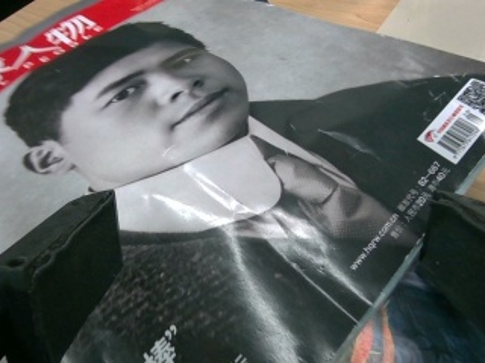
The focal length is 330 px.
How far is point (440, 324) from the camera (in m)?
0.089
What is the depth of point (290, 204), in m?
0.101
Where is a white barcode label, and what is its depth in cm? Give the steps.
Location: (452, 133)
Edge pixels: (448, 104), (481, 131)
Size in the image = sqrt((481 - 448)^2 + (131 - 104)^2) = 43 px
Actual size: about 1.5 cm
Distance = focal length * actual size / size in the image = 330 * 1.5 / 43 = 11.5 cm
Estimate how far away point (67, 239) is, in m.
0.063
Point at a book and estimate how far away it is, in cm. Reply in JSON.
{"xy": [273, 127], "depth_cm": 12.5}
